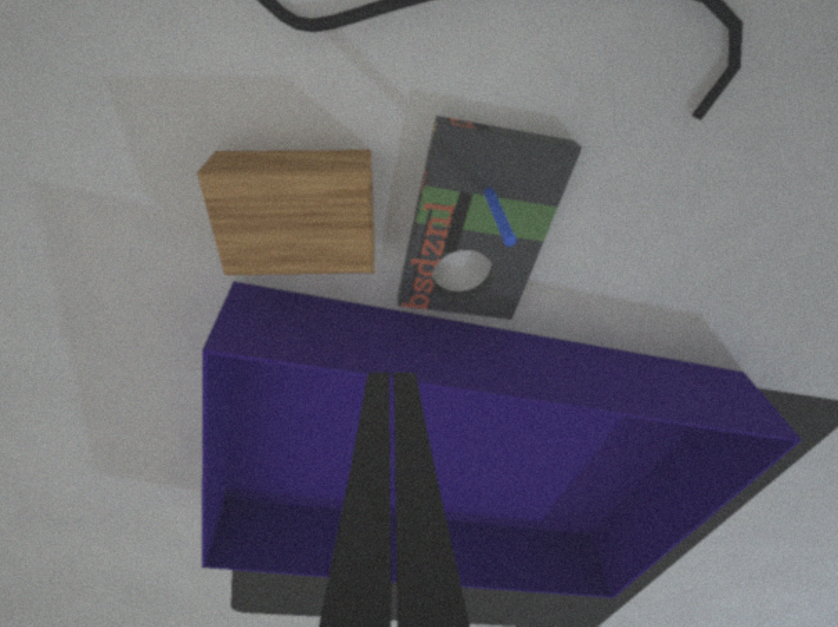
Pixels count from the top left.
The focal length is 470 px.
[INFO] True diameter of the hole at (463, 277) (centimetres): 3.1 cm
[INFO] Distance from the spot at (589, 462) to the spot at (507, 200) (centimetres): 22.9 cm
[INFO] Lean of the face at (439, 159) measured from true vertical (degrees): 90°
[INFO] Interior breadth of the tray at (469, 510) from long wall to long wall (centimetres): 19.8 cm
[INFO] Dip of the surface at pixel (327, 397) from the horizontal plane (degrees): 0°
